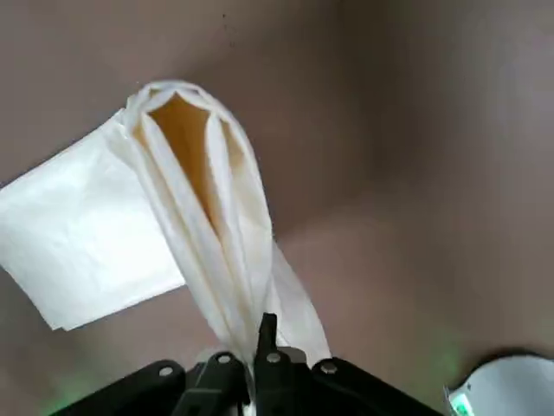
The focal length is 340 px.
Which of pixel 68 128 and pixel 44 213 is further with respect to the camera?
pixel 44 213

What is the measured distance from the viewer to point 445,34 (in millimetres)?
337

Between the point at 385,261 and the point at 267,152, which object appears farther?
the point at 385,261

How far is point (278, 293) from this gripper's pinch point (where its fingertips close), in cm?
4.0

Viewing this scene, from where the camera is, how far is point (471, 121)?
1.204 feet

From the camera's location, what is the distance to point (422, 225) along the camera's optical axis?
42.3 cm

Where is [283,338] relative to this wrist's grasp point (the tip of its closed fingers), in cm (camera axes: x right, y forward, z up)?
(1.1, 2.6, -1.5)

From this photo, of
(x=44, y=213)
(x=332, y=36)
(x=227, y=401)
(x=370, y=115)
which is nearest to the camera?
(x=227, y=401)

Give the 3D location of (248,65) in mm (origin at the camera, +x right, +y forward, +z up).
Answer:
(-32, 371, 160)

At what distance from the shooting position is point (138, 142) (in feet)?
0.513

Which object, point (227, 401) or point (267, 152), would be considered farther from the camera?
point (267, 152)

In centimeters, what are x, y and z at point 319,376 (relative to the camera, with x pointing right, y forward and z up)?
(1.2, 10.0, -5.0)

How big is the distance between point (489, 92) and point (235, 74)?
274 millimetres

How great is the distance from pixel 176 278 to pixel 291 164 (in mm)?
243

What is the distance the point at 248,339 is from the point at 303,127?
12.01 inches

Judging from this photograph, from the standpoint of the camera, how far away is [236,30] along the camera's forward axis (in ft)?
1.177

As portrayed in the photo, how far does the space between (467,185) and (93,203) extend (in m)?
0.484

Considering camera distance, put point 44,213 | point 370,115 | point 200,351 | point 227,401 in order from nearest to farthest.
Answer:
point 227,401, point 370,115, point 44,213, point 200,351

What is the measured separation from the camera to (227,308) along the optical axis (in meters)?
0.134

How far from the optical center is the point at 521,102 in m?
0.354

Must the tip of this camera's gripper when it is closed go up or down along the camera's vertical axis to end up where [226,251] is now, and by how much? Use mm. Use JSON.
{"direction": "up", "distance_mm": 37}

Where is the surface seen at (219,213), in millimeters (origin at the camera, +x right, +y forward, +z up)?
(-25, 143, -2)

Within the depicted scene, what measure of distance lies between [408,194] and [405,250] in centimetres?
7.8

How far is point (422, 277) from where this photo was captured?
45.2cm

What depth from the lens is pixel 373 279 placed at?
1.518 ft

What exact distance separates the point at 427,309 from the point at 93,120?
1.687 ft

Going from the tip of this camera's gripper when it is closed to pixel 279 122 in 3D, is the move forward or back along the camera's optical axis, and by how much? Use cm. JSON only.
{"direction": "forward", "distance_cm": 23.6}
